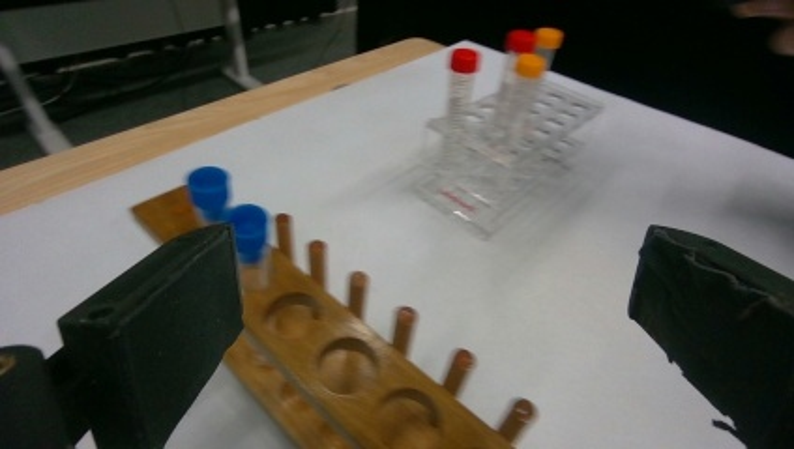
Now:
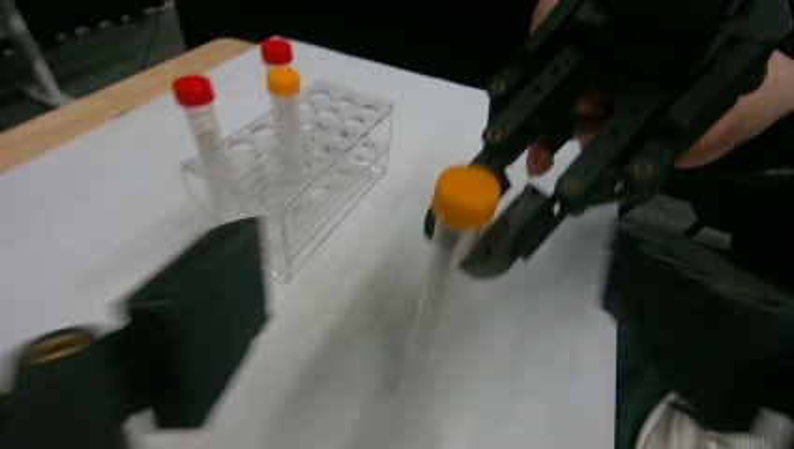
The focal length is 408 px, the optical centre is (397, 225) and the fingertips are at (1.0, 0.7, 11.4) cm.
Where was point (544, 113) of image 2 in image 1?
out of view
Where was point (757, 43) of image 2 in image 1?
out of view
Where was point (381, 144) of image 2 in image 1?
[577, 143]
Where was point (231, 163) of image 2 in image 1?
[465, 128]
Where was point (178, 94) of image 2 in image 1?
[453, 61]
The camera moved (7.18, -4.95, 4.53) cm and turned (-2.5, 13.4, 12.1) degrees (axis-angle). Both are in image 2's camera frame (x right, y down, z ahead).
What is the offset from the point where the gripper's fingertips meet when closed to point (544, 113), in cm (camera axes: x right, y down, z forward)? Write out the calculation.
In image 1: out of view, so can't triangulate
Depth ≈ 17.2 cm
Right of the camera = (x − centre x) × depth / focal length = (544 − 397) × 17.2 / 408 = 6.2 cm
Down from the camera = (y − centre y) × depth / focal length = (113 − 225) × 17.2 / 408 = -4.7 cm
From the fingertips = (right, down, depth) − fingertips = (6.2, -4.7, 17.2) − (1.0, 0.7, 11.4) = (5.2, -5.4, 5.8) cm
Between the fingers? no
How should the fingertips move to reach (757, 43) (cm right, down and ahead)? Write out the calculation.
In image 1: out of view, so can't triangulate
Depth ≈ 12.9 cm
Right of the camera = (x − centre x) × depth / focal length = (757 − 397) × 12.9 / 408 = 11.4 cm
Down from the camera = (y − centre y) × depth / focal length = (43 − 225) × 12.9 / 408 = -5.8 cm
From the fingertips = (right, down, depth) − fingertips = (11.4, -5.8, 12.9) − (1.0, 0.7, 11.4) = (10.4, -6.5, 1.5) cm
Between the fingers? no
